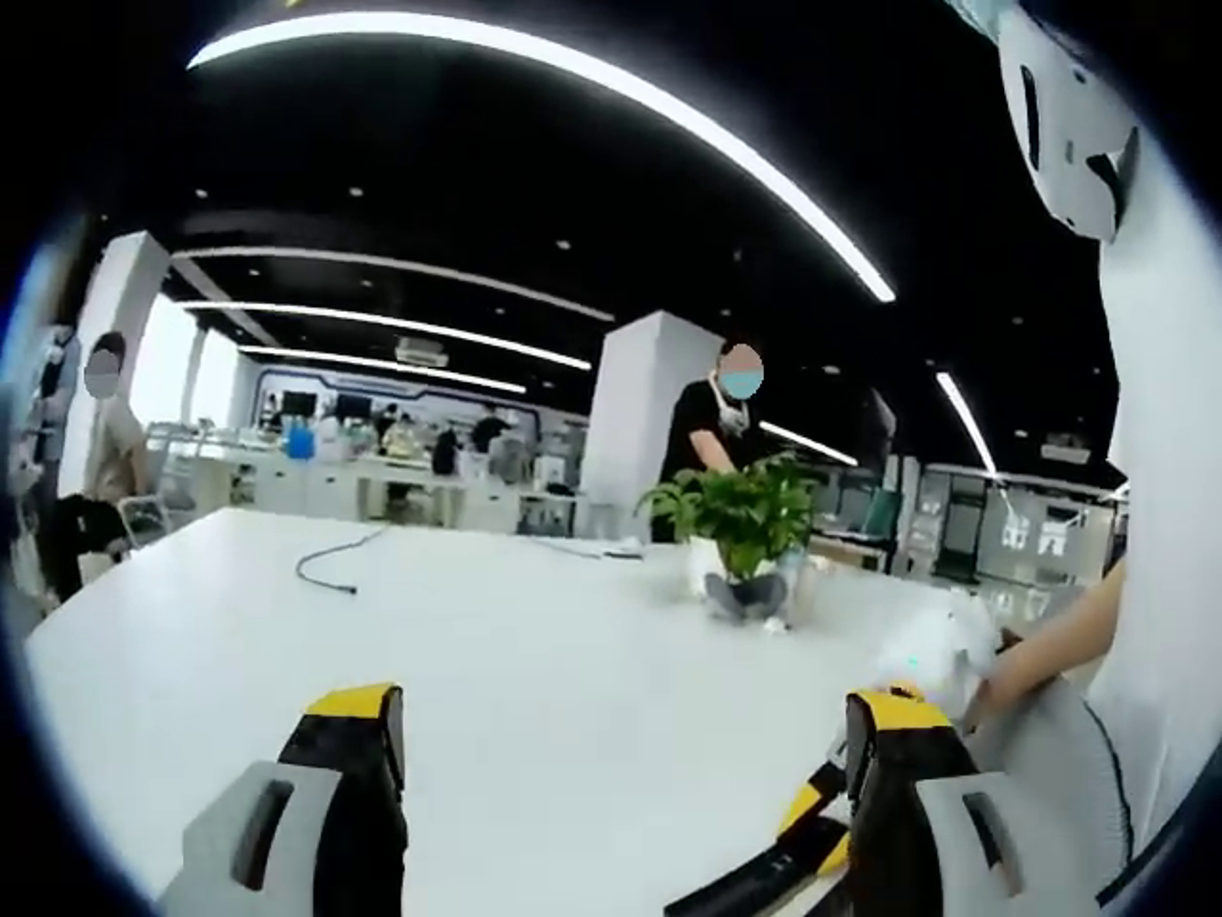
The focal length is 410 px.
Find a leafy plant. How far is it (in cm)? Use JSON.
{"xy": [753, 511], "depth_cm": 77.6}
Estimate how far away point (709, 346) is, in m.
3.44
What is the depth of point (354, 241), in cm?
224.5
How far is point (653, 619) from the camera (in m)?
0.68
